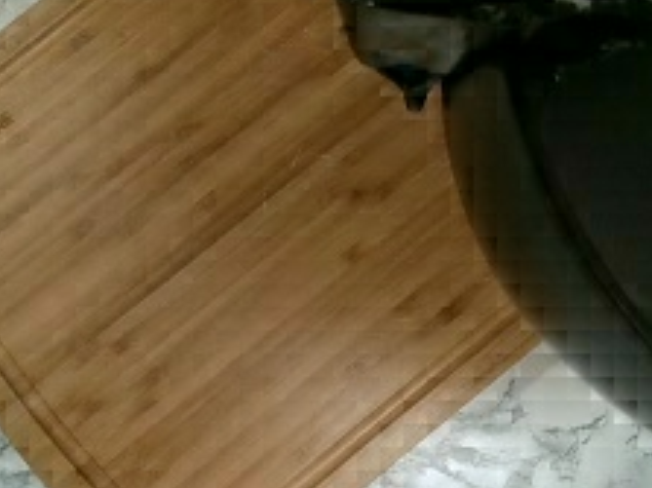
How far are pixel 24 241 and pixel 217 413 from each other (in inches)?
5.16

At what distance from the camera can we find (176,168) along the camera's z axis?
44.9 cm

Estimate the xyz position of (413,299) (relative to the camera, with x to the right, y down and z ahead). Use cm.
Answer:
(4.2, 2.7, 43.3)

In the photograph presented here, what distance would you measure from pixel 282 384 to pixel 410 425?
0.064 m

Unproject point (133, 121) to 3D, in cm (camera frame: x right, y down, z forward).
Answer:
(-9.8, -6.2, 45.5)

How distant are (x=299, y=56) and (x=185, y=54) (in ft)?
0.192

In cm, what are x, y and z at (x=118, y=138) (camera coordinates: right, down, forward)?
(-10.5, -5.3, 45.4)

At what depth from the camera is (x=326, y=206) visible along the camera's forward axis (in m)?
0.442

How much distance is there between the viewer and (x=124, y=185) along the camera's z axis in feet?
1.474

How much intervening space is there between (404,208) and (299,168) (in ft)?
0.182

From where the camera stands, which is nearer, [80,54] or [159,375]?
[159,375]

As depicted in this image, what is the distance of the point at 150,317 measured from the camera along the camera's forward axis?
1.435ft

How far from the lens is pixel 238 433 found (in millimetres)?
427

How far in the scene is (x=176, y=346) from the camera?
0.434 metres

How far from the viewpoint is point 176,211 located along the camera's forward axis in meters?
0.445

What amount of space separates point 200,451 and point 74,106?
0.186 m

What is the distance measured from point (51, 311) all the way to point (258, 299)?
0.104m

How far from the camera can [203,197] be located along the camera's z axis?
1.462 feet

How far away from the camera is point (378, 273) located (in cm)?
43.5
